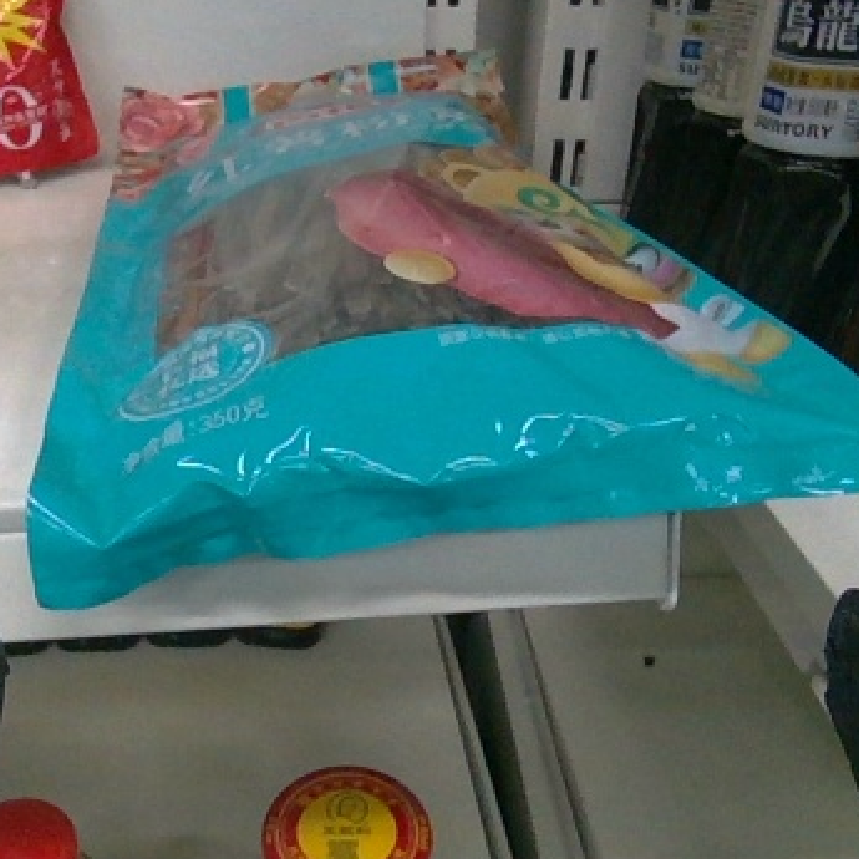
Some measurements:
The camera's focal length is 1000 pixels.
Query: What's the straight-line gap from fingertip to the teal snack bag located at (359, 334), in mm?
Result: Approx. 162mm.
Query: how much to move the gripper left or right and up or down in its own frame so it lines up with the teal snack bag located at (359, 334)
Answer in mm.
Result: 4mm right; 38mm down.
